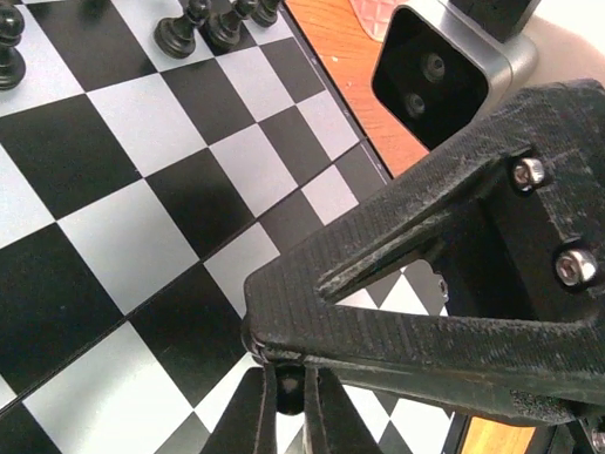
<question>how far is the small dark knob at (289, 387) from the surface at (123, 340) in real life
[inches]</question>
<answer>2.2</answer>
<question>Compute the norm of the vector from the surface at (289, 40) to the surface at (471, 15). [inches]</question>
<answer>4.5</answer>
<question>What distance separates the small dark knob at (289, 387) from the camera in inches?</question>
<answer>3.4</answer>
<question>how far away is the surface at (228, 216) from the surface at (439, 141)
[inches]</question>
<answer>3.1</answer>
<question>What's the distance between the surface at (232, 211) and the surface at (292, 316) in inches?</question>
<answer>3.1</answer>
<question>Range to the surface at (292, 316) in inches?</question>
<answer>3.6</answer>
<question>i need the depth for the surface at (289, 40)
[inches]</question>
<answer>9.1</answer>
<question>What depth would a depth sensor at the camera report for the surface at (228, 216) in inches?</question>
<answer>6.4</answer>
